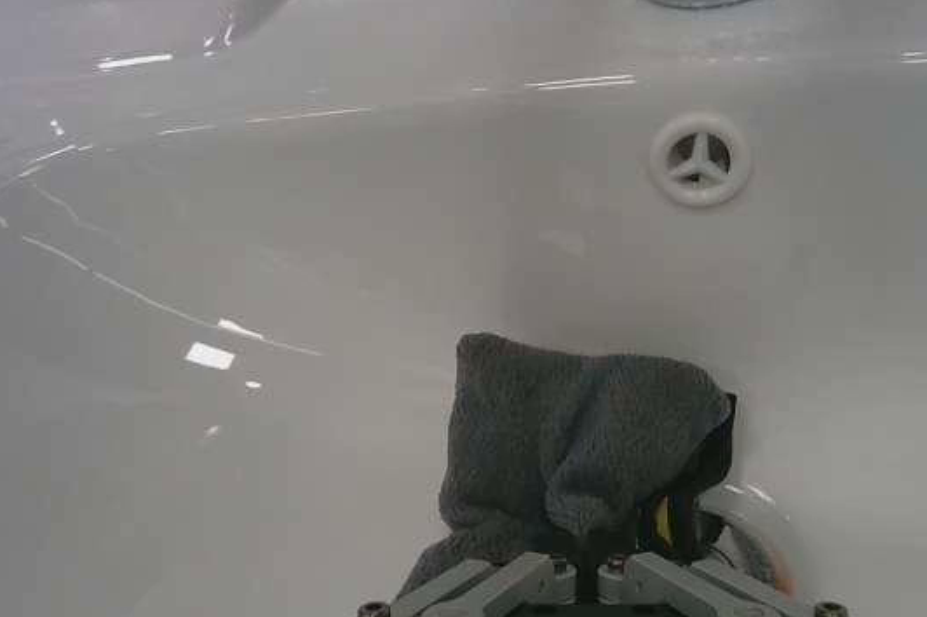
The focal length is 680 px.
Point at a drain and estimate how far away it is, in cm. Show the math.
Pixel: (701, 155)
Edge pixels: (650, 160), (750, 160)
Apparent size = 750 - 650 = 100 px
Real size ≈ 2.8 cm
Distance = focal length · real size / apparent size = 680 · 2.8 / 100 = 19.0 cm
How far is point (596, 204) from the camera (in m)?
0.212
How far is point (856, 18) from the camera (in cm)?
18.3
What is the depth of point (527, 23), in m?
0.219
